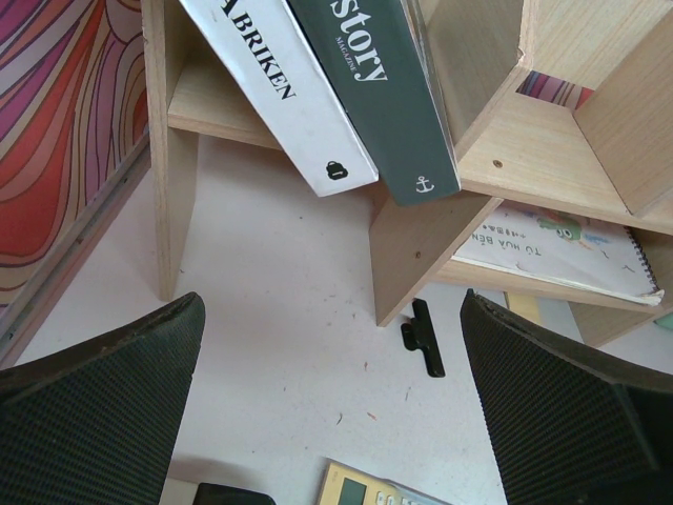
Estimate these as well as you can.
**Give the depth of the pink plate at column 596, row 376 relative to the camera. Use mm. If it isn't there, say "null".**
null

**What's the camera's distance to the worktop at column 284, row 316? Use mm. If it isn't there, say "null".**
About 474 mm.

